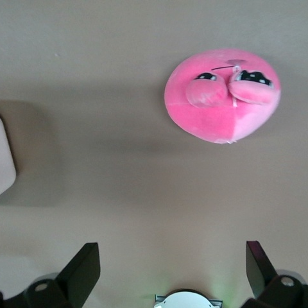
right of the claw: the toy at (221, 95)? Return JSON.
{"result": true}
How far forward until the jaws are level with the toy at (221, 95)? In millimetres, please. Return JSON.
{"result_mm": 157}
